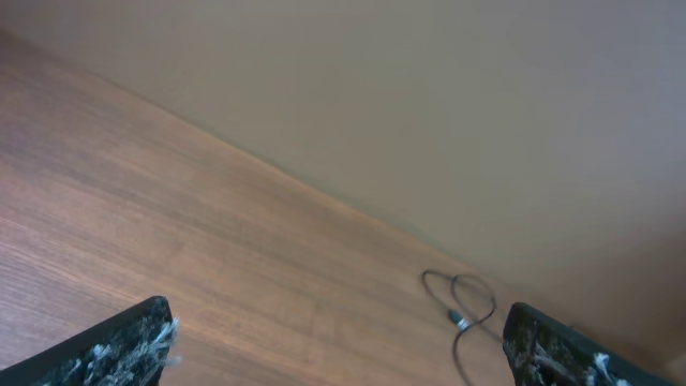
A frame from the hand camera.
what is distance of the spot at pixel 645,103 to the camera
Options: 591 mm | 365 mm | 225 mm
=> 591 mm
Does the spot at pixel 545,100 lie beyond 1400 mm of the camera?
Options: No | Yes
=> No
Checking: how far is the spot at pixel 357,266 from my camera right now?
Options: 521 mm | 2321 mm | 4900 mm | 1099 mm
=> 521 mm
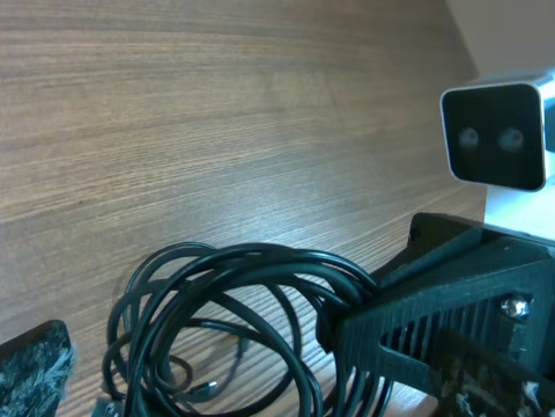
what is distance of the spot at pixel 481,379 to the camera
Options: 78 mm | 50 mm
=> 78 mm
Does the spot at pixel 145,132 lie beyond 600 mm of the camera?
Options: No | Yes
=> No
Checking: how far is the spot at pixel 528,317 from my camera right now?
Options: 16 mm | 32 mm | 134 mm | 66 mm
=> 134 mm
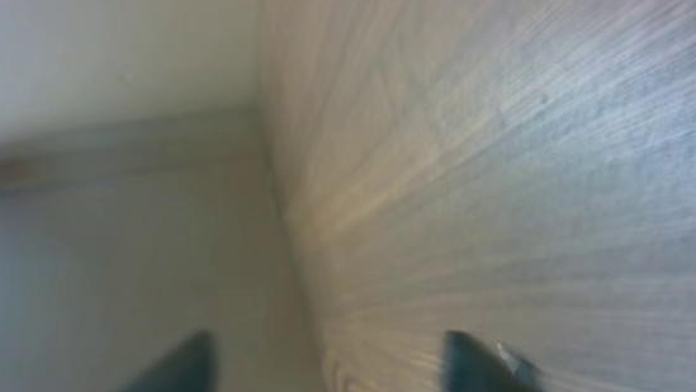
what is distance of the spot at pixel 342,220 to the camera
Options: 504 mm | 245 mm
=> 504 mm
Does the spot at pixel 474,22 lie beyond 540 mm of the camera?
Options: Yes | No
=> No
Checking: how far is the spot at pixel 529,154 from my camera right now?
Options: 403 mm | 202 mm | 1598 mm | 802 mm
=> 202 mm
